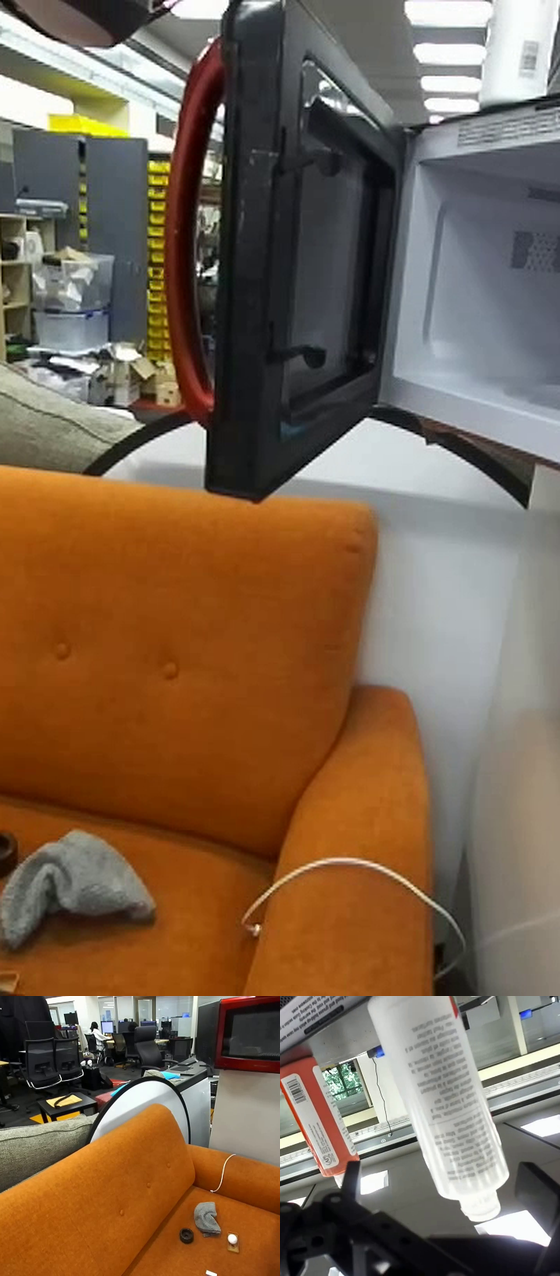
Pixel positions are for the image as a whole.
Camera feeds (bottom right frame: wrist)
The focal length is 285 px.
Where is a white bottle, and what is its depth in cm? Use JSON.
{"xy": [446, 1101], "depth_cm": 16.6}
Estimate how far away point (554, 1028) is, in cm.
501.3
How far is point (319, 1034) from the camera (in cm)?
22.7
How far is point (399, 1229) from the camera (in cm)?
9.0
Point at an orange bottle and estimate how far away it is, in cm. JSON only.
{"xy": [315, 1116], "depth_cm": 31.9}
